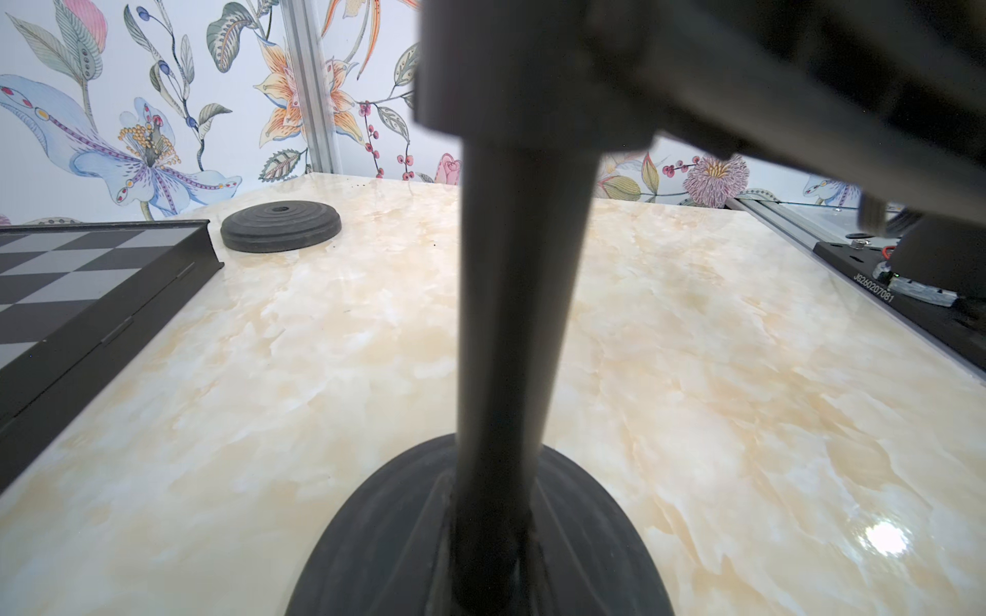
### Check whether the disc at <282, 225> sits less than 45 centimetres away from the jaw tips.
yes

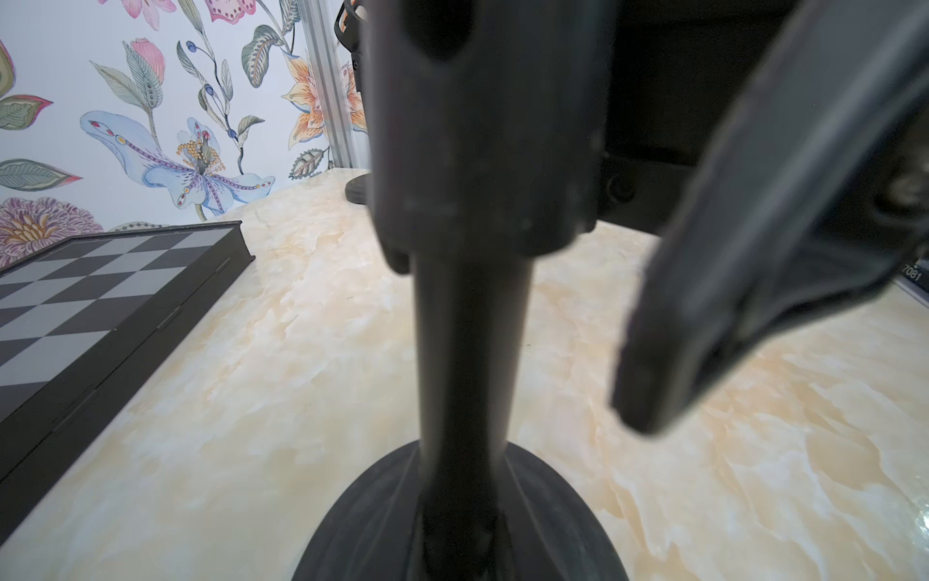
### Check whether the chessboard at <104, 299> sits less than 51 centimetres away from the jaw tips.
yes

